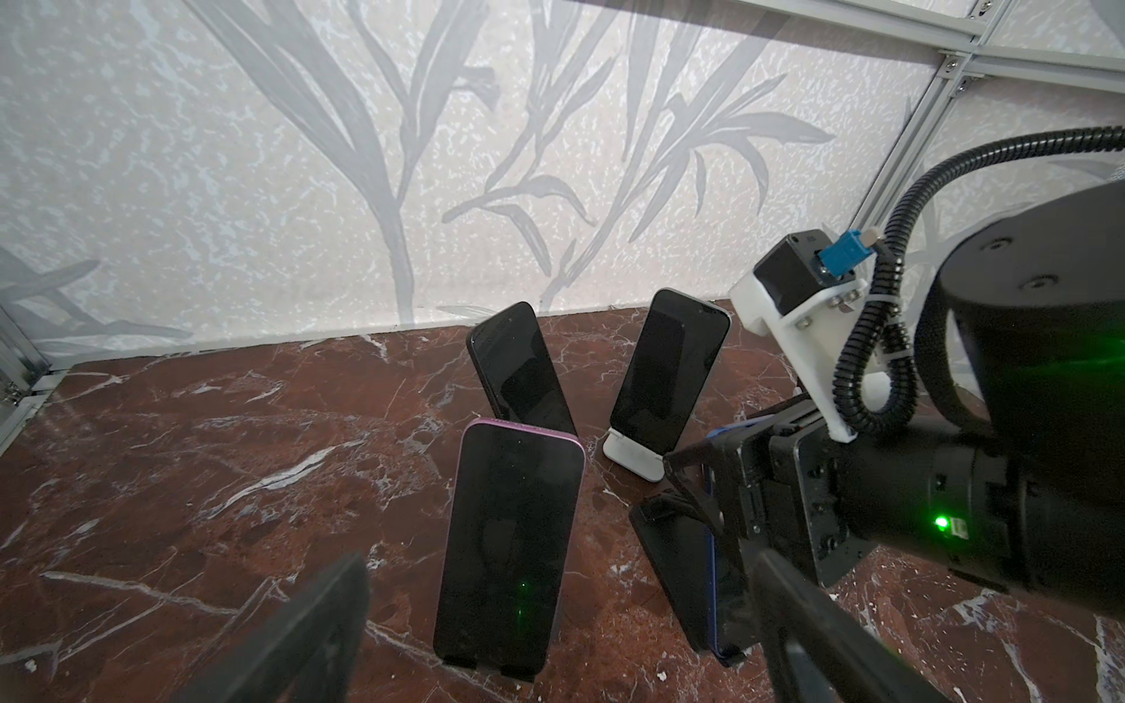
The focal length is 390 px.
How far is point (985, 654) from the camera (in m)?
0.32
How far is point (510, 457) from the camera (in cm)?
22.0
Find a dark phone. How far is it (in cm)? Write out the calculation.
Location: (685, 328)
Edges: (636, 441), (697, 299)
Apparent size = sqrt((697 - 636)^2 + (441 - 299)^2) = 155 px
Actual size: about 14.3 cm
Distance = focal length * actual size / apparent size = 390 * 14.3 / 155 = 36.0 cm
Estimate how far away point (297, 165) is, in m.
0.41
